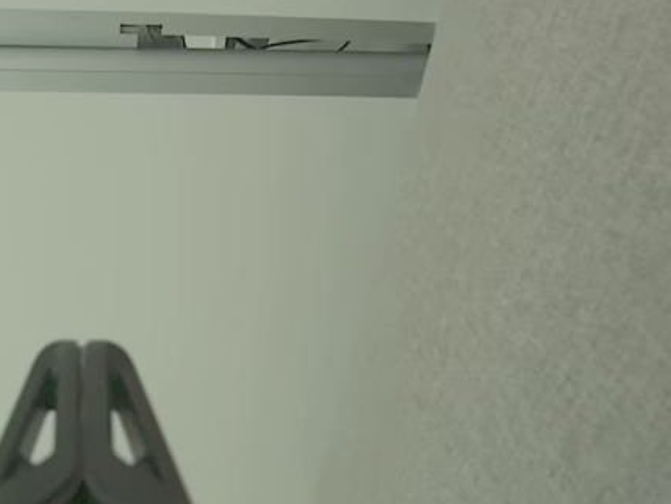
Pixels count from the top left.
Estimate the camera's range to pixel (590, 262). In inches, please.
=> That's 10.0 in.
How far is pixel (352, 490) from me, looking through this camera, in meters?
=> Maybe 0.459 m.
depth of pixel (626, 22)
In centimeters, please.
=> It's 25.1 cm away.
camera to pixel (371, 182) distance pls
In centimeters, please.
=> It's about 76.8 cm away.
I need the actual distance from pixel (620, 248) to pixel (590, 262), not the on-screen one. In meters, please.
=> It's about 0.012 m.
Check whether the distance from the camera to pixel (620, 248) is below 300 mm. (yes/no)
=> yes
